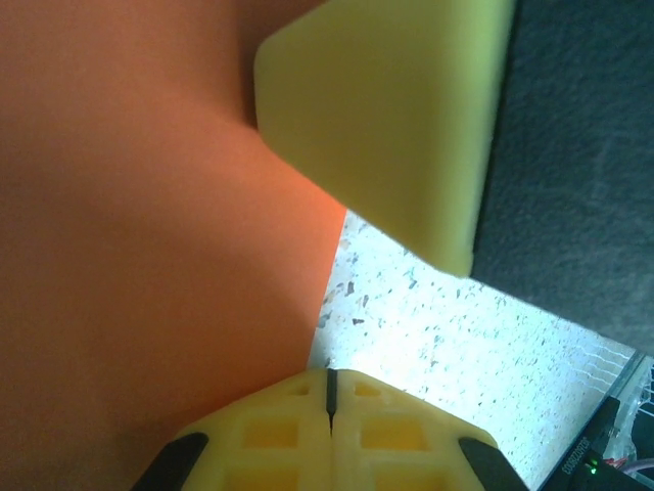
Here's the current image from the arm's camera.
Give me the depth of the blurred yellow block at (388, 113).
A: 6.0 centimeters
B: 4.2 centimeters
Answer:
B
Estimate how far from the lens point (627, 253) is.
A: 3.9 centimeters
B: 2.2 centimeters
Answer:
A
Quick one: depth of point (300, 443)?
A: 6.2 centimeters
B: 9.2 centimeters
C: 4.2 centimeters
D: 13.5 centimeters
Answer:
A
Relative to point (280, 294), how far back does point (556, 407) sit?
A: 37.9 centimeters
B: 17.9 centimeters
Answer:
B
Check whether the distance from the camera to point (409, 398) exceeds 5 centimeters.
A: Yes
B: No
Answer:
A
